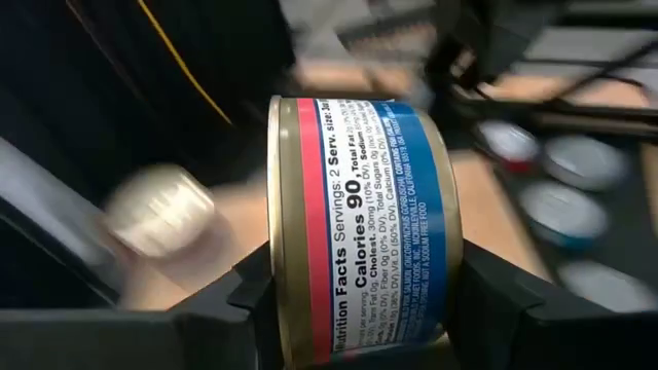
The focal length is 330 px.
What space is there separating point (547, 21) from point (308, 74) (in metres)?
0.705

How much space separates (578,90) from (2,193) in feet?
4.816

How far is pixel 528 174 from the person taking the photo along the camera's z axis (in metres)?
0.544

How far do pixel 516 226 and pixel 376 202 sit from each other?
0.307 meters

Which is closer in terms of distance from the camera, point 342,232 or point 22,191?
point 342,232

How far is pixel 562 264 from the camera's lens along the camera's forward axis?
44.1 centimetres

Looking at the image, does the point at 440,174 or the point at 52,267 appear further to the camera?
the point at 52,267

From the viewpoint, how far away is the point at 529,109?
0.575 meters

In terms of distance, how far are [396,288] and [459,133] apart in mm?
617

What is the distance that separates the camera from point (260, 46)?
1.750 meters

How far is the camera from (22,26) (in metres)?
1.040

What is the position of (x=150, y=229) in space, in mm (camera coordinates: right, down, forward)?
(-157, 36, 287)

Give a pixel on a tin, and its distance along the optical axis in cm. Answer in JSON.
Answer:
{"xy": [354, 232], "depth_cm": 7.7}

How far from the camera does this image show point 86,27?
133.8 centimetres

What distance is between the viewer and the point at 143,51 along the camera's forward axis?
1.529 meters

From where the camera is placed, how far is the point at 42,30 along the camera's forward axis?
3.625 feet

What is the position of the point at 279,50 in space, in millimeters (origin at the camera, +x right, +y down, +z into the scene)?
(-285, -744, 1801)

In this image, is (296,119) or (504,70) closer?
(296,119)
